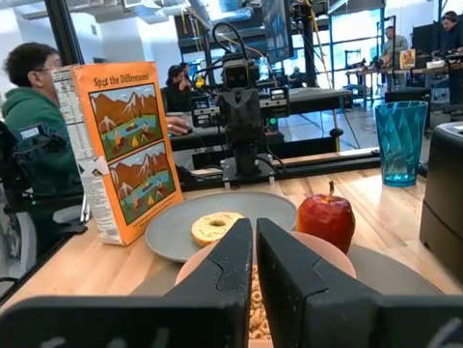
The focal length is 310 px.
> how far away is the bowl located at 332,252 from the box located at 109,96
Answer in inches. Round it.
16
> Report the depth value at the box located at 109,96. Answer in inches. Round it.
20
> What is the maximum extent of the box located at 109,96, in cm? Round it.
30
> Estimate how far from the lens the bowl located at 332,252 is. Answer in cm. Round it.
34
